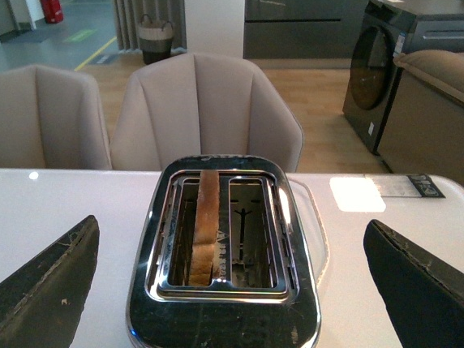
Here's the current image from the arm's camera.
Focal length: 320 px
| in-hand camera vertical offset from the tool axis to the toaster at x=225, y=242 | down: 15.0 centimeters |
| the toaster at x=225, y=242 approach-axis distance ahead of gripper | 14.4 centimeters |
